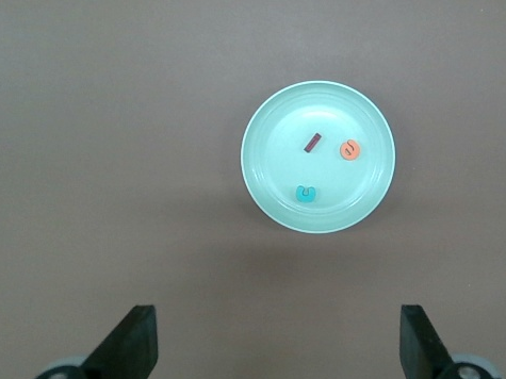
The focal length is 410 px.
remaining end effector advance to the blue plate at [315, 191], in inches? 15.4 inches
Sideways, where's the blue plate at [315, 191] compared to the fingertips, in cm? 2.3 centimeters right
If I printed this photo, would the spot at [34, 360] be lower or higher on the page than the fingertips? lower
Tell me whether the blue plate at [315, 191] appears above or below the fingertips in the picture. above
